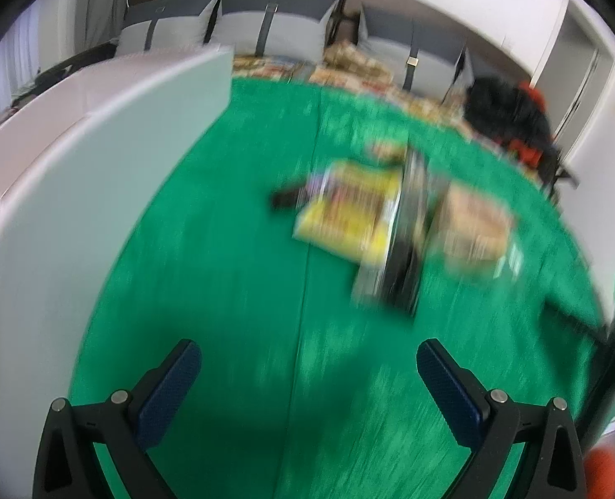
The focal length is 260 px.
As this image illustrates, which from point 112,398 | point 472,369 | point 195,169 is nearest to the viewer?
point 112,398

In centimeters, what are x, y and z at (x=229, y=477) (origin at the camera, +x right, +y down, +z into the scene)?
(-4.3, 12.4, 9.3)

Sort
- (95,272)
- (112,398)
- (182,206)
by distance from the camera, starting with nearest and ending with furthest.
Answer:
(112,398) → (95,272) → (182,206)

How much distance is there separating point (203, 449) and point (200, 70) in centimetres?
31.8

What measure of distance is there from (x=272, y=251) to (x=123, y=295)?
0.118 metres

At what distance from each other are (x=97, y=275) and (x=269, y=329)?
128 mm

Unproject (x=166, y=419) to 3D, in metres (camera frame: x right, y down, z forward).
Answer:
(-0.051, 0.060, 0.066)

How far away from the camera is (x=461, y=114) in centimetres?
101.3

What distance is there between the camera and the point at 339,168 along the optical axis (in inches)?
9.61

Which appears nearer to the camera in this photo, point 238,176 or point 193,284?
point 193,284

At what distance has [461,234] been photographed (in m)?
0.199

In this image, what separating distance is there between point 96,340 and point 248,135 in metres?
0.275

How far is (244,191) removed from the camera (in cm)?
22.8

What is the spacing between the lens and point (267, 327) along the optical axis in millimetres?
155

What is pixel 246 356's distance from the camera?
0.142m

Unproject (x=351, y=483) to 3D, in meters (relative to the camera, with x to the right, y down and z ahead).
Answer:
(0.026, 0.136, 0.101)

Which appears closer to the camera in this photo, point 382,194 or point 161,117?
point 161,117

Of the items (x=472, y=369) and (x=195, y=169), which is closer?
(x=472, y=369)

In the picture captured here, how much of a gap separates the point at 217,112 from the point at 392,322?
32.8 cm

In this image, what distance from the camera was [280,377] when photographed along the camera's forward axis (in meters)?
0.137

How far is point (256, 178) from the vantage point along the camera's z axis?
0.244 meters

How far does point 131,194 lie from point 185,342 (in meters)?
0.132

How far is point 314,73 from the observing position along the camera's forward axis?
2.806 feet
